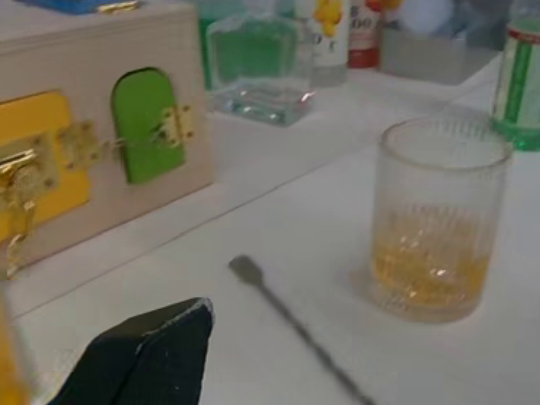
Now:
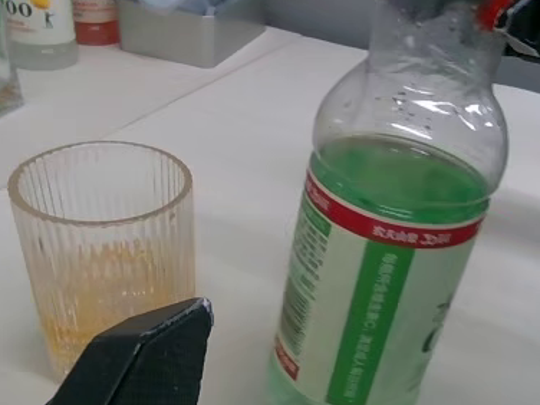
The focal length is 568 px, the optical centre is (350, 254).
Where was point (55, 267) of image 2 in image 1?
[401, 208]
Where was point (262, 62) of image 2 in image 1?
hidden
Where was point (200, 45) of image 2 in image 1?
[450, 64]
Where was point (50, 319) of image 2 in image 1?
[384, 252]
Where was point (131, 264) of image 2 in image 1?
[455, 211]
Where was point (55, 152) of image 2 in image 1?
[397, 127]
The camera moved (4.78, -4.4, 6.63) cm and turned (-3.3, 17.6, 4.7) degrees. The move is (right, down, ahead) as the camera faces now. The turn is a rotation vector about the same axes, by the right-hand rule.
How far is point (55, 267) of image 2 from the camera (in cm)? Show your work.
In image 1: (401, 208)
Lens distortion: small
Without the rotation = (401, 208) rotated by (3.3, -17.6, -4.7) degrees = (219, 177)
Parallax in x = 219 − 55 = 164 px
Pixels from centre = 219 − 350 = -131 px
Depth = (focal length × move right − pixels from centre × move ahead) ÷ parallax = (568 × 4.78 − (-131) × 6.63) ÷ 164 = (2715.04 − (-868.53)) ÷ 164 = 3583.57 ÷ 164 = 21.9 cm
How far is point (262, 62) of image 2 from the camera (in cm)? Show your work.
In image 1: hidden, so can't triangulate
Depth ≈ 64.6 cm
